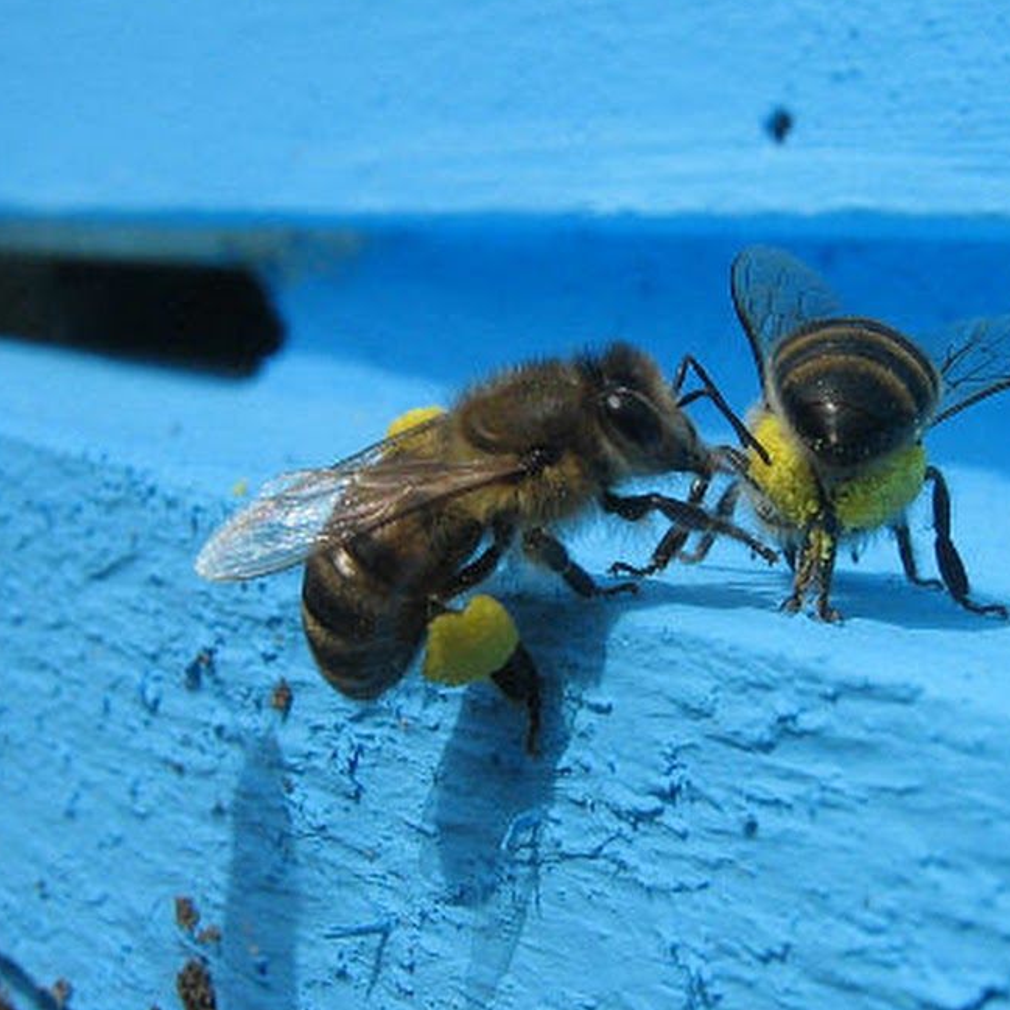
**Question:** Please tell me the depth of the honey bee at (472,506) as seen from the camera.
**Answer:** 0.052 metres

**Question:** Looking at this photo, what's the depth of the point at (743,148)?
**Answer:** 0.063 metres

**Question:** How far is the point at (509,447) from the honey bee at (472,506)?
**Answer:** 0.002 metres

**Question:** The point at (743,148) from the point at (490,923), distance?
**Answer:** 0.025 metres

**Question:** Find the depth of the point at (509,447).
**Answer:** 0.053 metres

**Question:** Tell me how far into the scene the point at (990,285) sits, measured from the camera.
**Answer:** 0.062 metres

